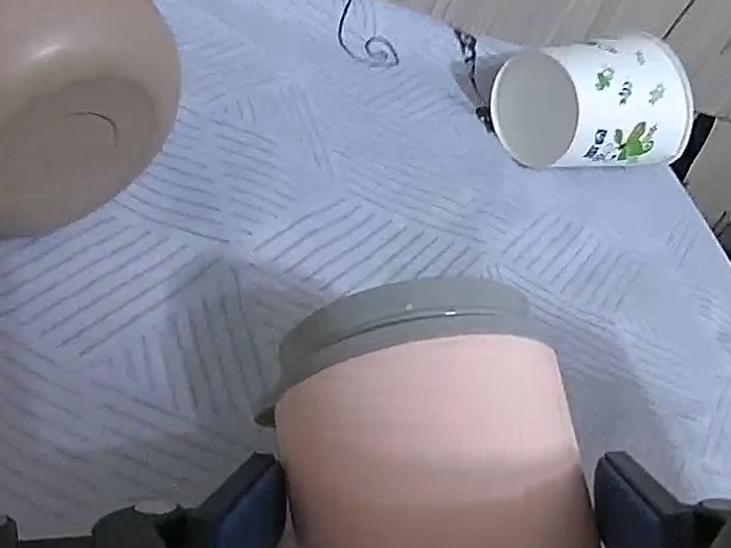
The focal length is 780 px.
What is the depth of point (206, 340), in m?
0.201
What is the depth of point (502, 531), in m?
0.127
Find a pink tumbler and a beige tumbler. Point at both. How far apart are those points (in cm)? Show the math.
Pink tumbler: at (426, 434), depth ≈ 13.2 cm
Beige tumbler: at (25, 65), depth ≈ 14.6 cm
Gap in the image plane ≈ 11.3 cm
Depth gap = 14.6 - 13.2 = 1.4 cm
Total distance = √(gap in the image plane² + depth gap²) = √(11.3² + 1.4²) = 11.4 cm
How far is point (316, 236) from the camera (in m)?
0.245
